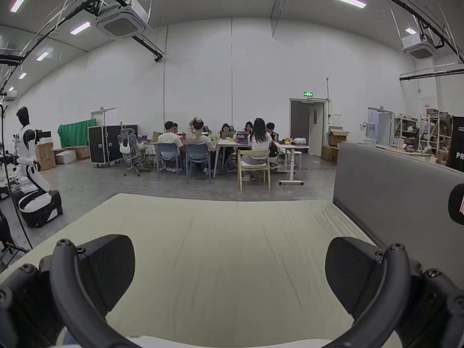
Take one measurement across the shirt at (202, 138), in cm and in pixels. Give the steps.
Real span ≈ 53.2 cm
Edges: (186, 134), (213, 142)
Span in the image = √((213 - 186)² + (142 - 134)²) = 28 px
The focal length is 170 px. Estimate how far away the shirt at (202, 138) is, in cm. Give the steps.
Distance from the camera = focal length · real span / span in the image = 170 · 53.2 / 28 = 323.0 cm
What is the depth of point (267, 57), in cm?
549.2
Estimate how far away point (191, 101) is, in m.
5.903
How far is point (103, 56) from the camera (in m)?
5.683
